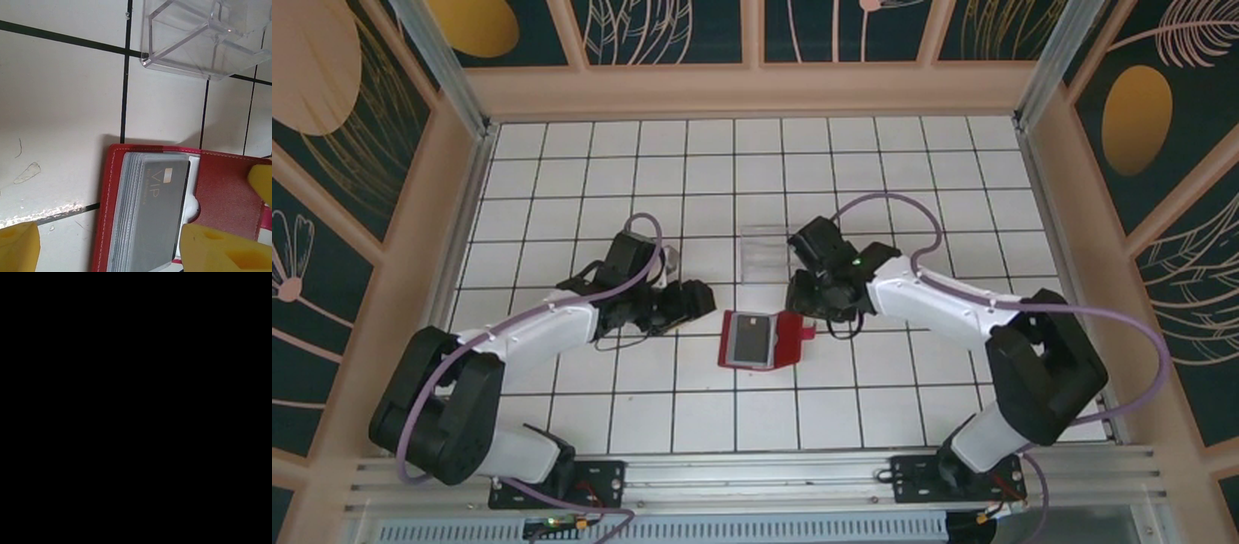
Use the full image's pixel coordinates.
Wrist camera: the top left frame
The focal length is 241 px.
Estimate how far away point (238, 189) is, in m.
0.20
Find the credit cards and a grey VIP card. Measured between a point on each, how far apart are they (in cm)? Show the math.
Credit cards: pixel (122, 230), depth ≈ 16.0 cm
Grey VIP card: pixel (159, 207), depth ≈ 17.5 cm
Offset in the image plane ≈ 3.0 cm
Depth offset = 17.5 - 16.0 = 1.5 cm
Total distance = √(offset in the image plane² + depth offset²) = √(3.0² + 1.5²) = 3.4 cm
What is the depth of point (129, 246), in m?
0.16
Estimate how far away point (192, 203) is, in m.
0.20
